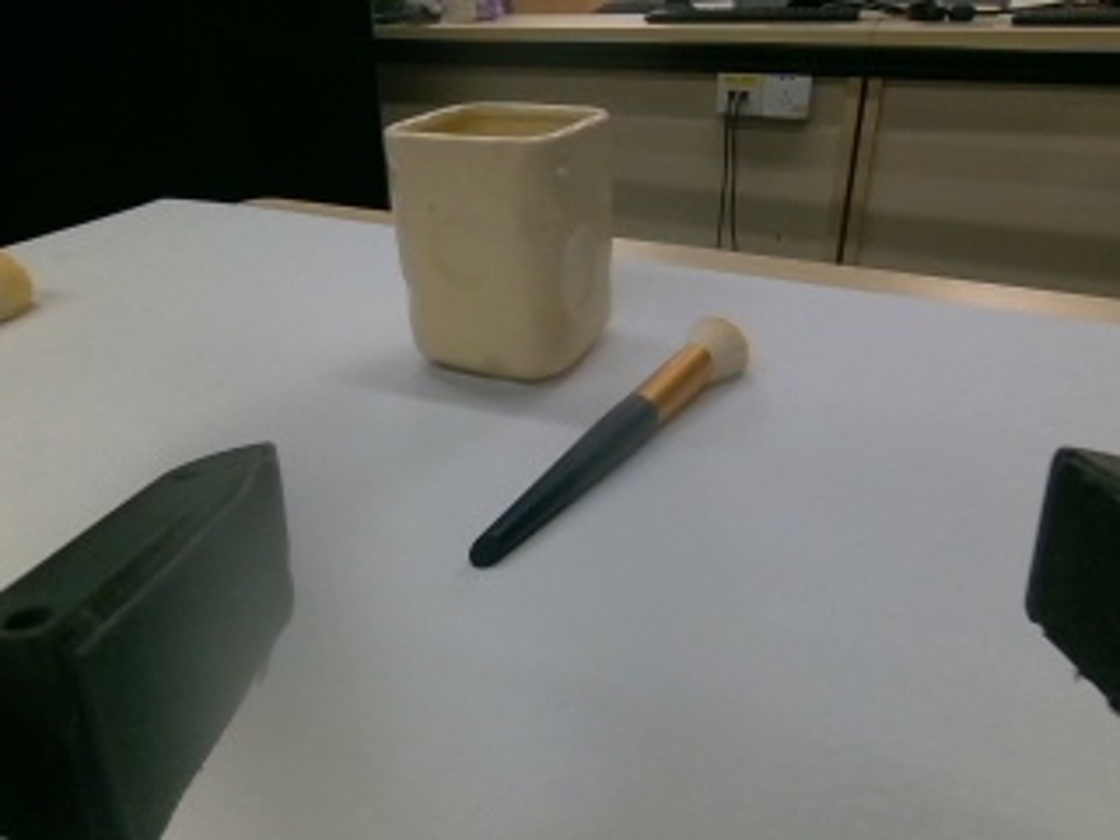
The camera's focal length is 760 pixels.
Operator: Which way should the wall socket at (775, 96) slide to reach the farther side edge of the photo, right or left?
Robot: left
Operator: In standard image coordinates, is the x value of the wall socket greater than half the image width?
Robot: yes
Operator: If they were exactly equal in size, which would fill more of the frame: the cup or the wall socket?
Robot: the cup
